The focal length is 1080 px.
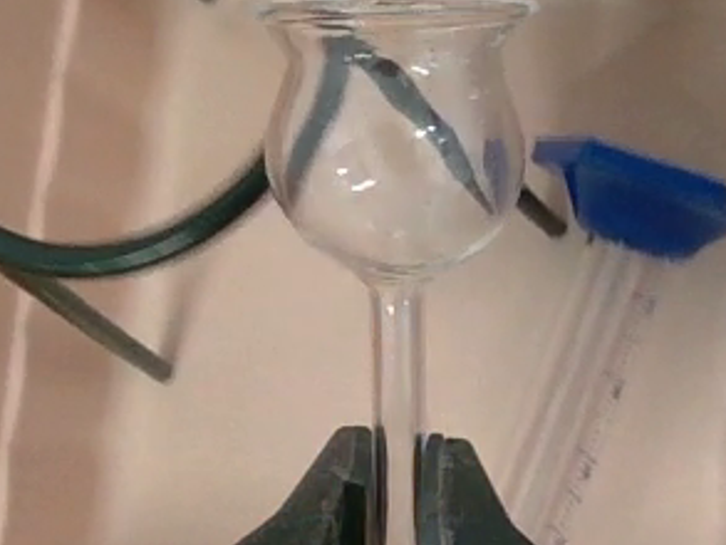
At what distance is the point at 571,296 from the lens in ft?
0.89

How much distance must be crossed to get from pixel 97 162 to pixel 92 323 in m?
0.06

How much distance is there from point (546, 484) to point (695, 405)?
1.65 inches

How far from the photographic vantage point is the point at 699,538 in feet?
0.83

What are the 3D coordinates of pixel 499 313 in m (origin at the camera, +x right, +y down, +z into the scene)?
(0.036, 0.011, 0.276)

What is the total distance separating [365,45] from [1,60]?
0.14 meters

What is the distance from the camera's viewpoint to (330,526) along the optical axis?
0.11 m

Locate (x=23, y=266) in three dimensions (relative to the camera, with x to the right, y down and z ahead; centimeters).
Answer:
(-5.2, -0.1, 17.0)

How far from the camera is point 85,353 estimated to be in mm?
284

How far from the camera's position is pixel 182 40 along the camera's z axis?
1.010 ft

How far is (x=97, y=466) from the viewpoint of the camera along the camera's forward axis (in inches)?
11.40

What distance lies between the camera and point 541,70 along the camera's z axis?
280 mm

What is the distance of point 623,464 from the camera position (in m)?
0.26

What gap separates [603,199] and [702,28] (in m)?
0.06

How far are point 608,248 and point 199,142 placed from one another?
116 millimetres

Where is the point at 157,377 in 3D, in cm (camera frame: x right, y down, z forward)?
(-5.4, 2.8, 29.0)

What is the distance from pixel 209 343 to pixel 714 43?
153mm

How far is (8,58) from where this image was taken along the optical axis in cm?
24.9
